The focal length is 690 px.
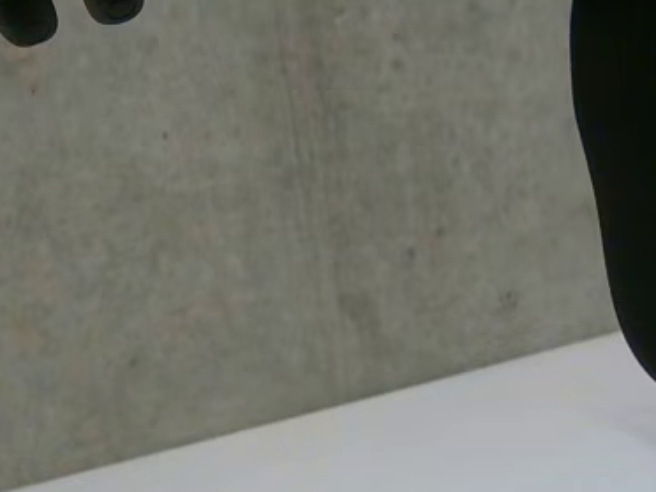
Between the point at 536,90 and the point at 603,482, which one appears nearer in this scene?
the point at 603,482

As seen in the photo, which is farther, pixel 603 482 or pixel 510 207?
pixel 510 207

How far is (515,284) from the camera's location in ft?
2.619

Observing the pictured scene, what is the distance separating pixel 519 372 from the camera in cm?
77.5

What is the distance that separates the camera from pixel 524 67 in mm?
754

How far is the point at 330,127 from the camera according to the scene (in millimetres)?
708

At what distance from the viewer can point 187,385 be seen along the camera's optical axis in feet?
2.337

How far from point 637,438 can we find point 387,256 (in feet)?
0.976

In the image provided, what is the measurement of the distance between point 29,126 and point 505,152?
489 mm

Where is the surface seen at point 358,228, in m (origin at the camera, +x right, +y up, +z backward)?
(0.033, 0.019, -0.735)

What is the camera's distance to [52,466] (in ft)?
2.257

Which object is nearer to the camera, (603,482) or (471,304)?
(603,482)

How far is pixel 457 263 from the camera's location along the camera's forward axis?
2.537ft

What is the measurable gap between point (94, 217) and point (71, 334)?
11.6cm

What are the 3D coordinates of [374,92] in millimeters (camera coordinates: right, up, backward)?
(48, 159, -714)

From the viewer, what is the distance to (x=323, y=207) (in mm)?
721

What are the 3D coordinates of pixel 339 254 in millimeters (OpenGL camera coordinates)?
(12, -9, -734)

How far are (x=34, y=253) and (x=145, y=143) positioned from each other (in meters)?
0.147

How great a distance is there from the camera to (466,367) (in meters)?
0.797

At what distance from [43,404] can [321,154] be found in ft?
1.215

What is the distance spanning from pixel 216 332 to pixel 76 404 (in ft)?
0.501
